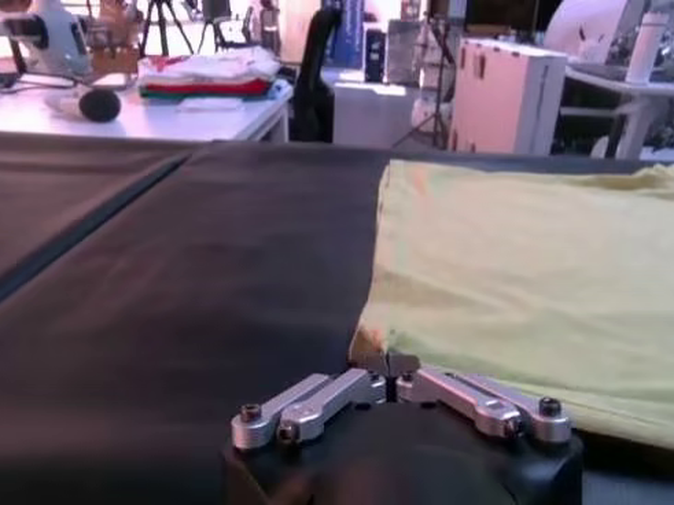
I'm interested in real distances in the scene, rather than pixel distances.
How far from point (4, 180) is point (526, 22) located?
6.940 ft

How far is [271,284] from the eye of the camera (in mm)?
366

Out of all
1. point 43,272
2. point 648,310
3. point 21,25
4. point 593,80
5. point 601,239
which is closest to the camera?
point 648,310

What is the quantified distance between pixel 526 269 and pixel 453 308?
98 mm

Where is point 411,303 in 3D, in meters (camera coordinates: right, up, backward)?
(0.057, -0.039, -0.340)

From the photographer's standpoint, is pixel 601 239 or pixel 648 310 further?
pixel 601 239

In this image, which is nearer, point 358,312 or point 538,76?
point 358,312

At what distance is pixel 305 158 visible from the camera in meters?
0.637

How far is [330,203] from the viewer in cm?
50.7

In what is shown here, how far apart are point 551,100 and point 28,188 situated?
1225 mm

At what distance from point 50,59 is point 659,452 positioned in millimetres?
2919

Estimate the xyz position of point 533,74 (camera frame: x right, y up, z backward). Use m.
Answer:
(0.533, 0.482, -1.184)

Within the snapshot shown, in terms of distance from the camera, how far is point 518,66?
1229 mm

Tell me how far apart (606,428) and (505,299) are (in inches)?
5.16

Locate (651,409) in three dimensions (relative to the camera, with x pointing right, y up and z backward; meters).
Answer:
(0.182, -0.091, -0.246)

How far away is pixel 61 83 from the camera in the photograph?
113.8cm

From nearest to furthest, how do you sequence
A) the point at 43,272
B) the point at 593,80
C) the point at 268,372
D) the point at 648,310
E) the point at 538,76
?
the point at 268,372, the point at 648,310, the point at 43,272, the point at 538,76, the point at 593,80

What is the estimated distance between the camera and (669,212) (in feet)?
1.616

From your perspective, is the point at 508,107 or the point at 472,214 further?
the point at 508,107

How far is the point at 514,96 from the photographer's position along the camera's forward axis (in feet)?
4.164

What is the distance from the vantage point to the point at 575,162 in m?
0.642

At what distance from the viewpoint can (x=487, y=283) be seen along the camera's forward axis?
36.6cm

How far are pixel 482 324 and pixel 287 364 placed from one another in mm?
140
